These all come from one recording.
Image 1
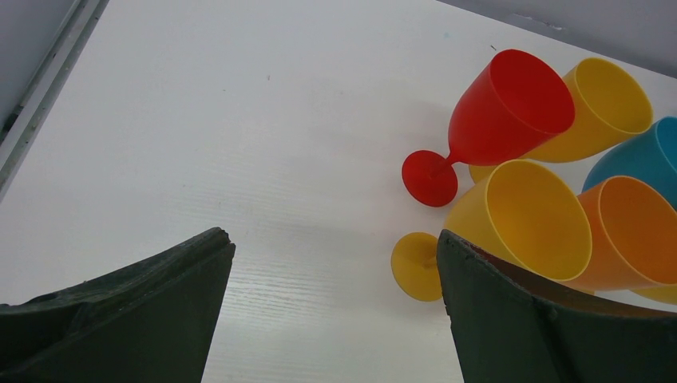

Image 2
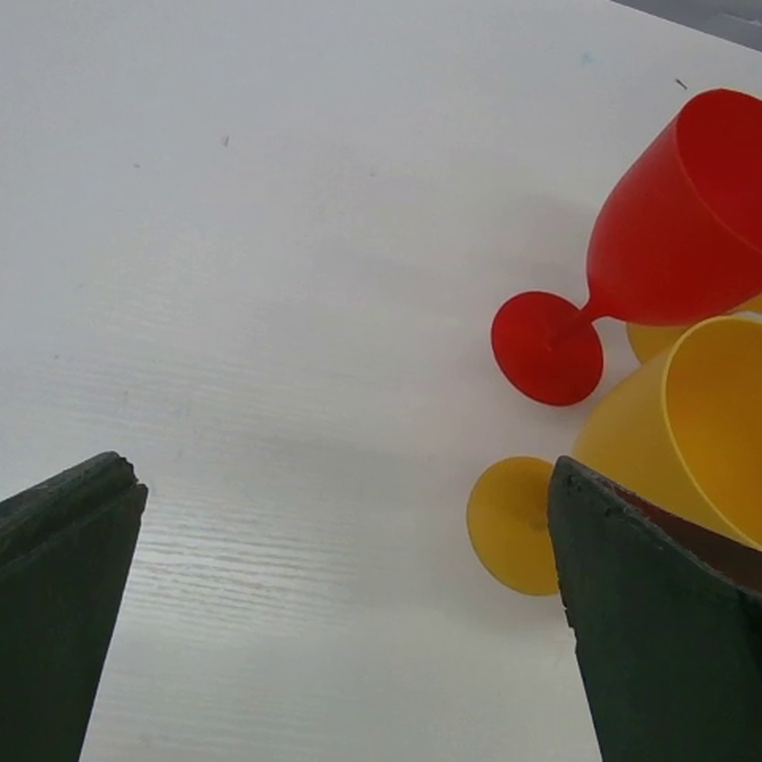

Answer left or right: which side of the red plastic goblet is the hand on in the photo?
left

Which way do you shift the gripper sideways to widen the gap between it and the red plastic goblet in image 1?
left

